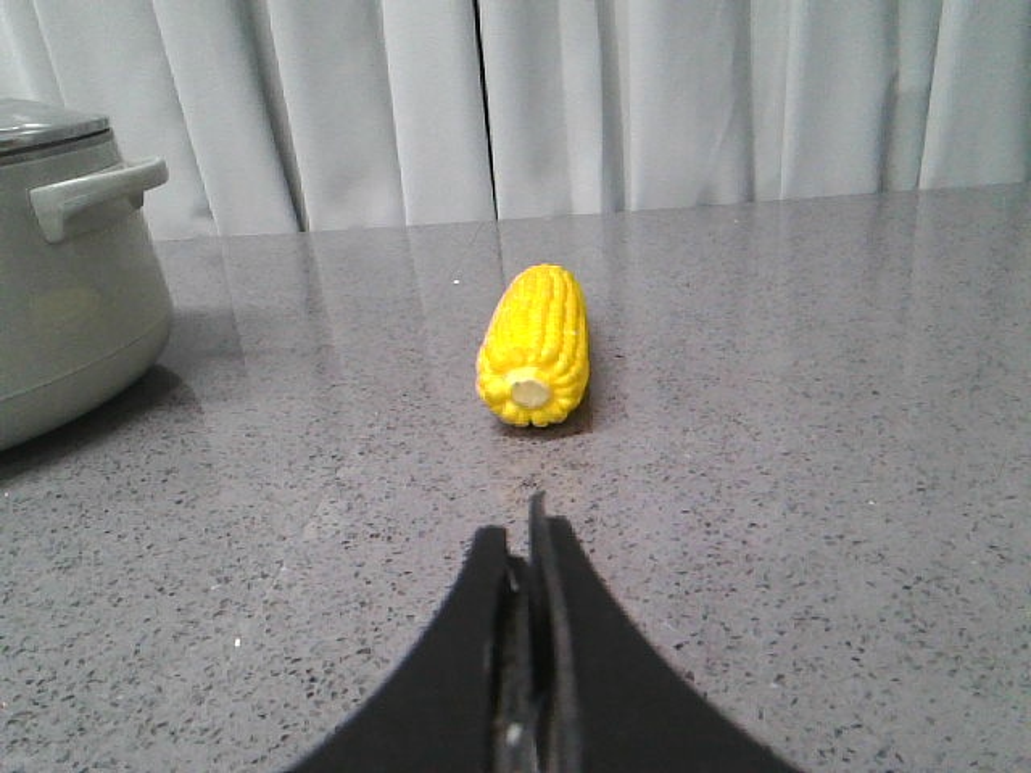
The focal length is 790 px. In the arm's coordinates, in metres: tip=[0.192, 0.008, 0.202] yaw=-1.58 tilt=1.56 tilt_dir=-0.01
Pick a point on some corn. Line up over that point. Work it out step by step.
Corn: at (534, 345)
Where the gripper would land: below the image
Error right in the image ≈ 0.001 m
Error up in the image ≈ 0.231 m
Image right, in the arm's axes = (cos(yaw), sin(yaw)) = (cos(-1.58), sin(-1.58)) = (-0.009, -1.000)
Image up, in the arm's axes = (-sin(yaw), cos(yaw)) = (1.000, -0.009)
Move = error right × image right + error up × image up = 0.001 × (-0.009, -1.000) + 0.231 × (1.000, -0.009) = (0.231, -0.003) m
Goal = tip + move = (0.192, 0.008) + (0.231, -0.003) = (0.423, 0.005) m
Distance to move = √(0.231² + (-0.003)²) = 0.231 m
Lined up already (within 0.02 m)? 0.231 ≥ 0.02, so no
